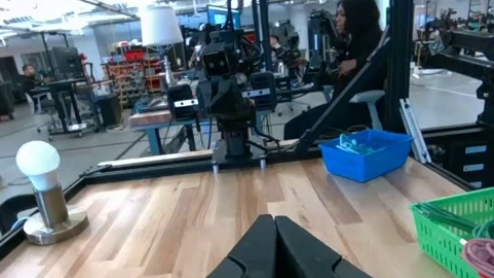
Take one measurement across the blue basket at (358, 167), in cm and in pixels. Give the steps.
Physical span ≈ 16.8 cm
Opposite edges: (327, 168), (412, 140)
Apparent span = √((412 − 327)² + (168 − 140)²) = 89 px
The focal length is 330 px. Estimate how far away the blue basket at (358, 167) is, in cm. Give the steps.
Depth = focal length × physical span ÷ apparent span = 330 × 16.8 ÷ 89 = 62.3 cm
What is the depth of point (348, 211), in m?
0.51
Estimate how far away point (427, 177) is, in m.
0.59
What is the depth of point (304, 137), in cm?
75.3
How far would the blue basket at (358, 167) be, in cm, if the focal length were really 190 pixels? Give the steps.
Depth = focal length × physical span ÷ apparent span = 190 × 16.8 ÷ 89 = 35.9 cm
